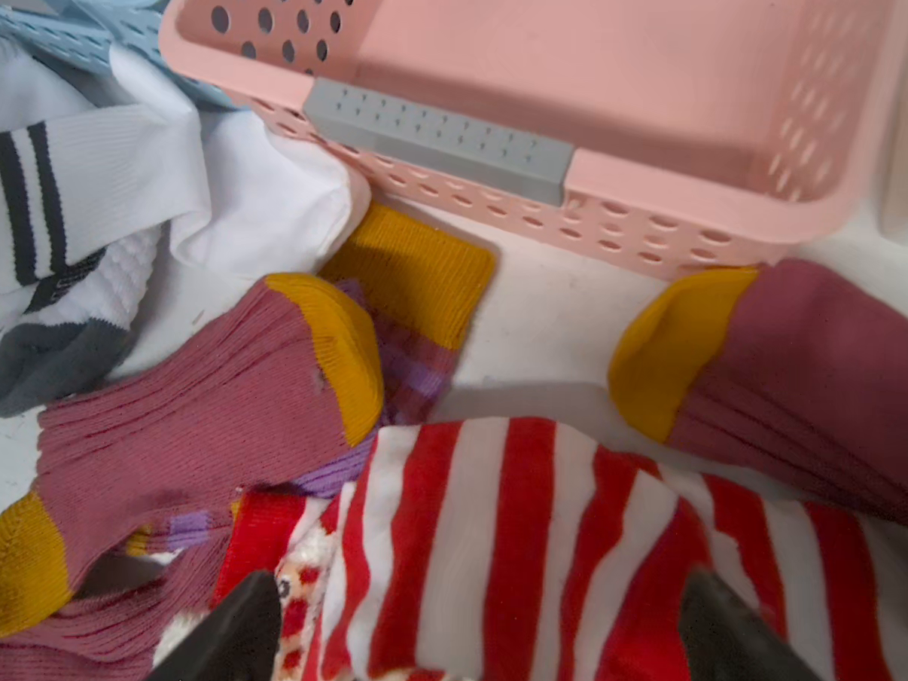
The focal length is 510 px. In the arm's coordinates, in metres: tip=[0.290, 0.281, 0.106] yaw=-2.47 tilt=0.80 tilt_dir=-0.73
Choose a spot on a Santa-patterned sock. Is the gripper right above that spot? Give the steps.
Santa-patterned sock: at (495, 502)
Going straight down, the gripper lands at: (502, 570)
Error right in the picture ≈ -0.003 m
Error up in the picture ≈ 0.015 m
Picture right, in the arm's axes = (cos(yaw), sin(yaw)) = (cos(-2.47), sin(-2.47)) = (-0.783, -0.622)
Picture up, in the arm's axes = (-sin(yaw), cos(yaw)) = (0.622, -0.783)
Move = error right · picture right + error up · picture up = -0.003 · (-0.783, -0.622) + 0.015 · (0.622, -0.783) = (0.012, -0.010) m
Goal = tip + move = (0.290, 0.281) + (0.012, -0.010) = (0.302, 0.271) m
Length of the move = √(0.012² + (-0.010)²) = 0.016 m
Lined up (within 0.02 m)? 0.016 < 0.02, so yes
